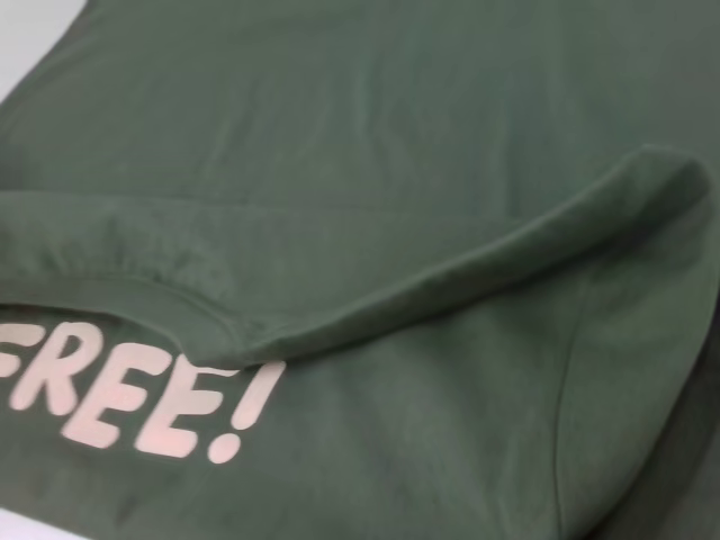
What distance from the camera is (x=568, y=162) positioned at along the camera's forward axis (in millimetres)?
307

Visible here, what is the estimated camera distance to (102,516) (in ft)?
0.906

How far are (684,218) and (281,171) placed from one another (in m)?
0.202

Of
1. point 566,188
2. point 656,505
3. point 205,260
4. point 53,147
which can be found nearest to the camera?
point 656,505

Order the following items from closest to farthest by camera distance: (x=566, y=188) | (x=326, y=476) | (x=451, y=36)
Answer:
(x=326, y=476) → (x=566, y=188) → (x=451, y=36)

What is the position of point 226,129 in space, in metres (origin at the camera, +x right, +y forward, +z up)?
(-0.084, 0.413, 0.085)

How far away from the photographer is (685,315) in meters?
0.249

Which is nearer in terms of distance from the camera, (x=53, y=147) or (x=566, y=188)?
(x=566, y=188)

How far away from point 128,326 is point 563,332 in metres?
0.207

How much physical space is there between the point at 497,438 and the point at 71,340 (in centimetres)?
22.3

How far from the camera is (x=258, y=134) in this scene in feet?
1.311

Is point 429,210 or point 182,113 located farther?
point 182,113

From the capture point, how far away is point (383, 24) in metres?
0.424

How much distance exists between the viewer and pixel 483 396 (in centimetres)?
25.4

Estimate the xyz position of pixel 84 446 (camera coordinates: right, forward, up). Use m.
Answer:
(-0.124, 0.303, -0.077)

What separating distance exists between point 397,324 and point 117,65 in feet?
1.120

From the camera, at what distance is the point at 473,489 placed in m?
0.234

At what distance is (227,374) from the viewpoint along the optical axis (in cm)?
30.1

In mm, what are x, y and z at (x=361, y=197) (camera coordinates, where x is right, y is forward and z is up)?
(-2, 340, 37)

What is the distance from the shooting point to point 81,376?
32.9 centimetres

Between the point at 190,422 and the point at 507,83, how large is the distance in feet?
0.743

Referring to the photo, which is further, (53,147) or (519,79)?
(53,147)

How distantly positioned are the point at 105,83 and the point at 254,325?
28.1 cm
